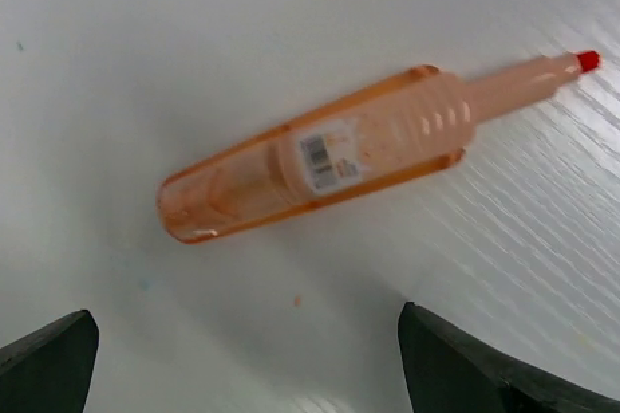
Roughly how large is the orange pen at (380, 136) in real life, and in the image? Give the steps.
True size ~ 12.3 cm
Edges: (162, 221), (597, 53)
Size in pixels = sqrt((597 - 162)**2 + (221 - 53)**2) = 466 px
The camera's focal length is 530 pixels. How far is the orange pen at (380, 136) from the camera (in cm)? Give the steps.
Depth = focal length * true size / size in pixels = 530 * 12.3 / 466 = 14.0 cm
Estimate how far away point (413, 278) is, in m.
0.149
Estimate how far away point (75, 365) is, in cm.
13.4
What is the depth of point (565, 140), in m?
0.134
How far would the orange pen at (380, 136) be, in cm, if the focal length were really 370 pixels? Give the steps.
Depth = focal length * true size / size in pixels = 370 * 12.3 / 466 = 9.8 cm
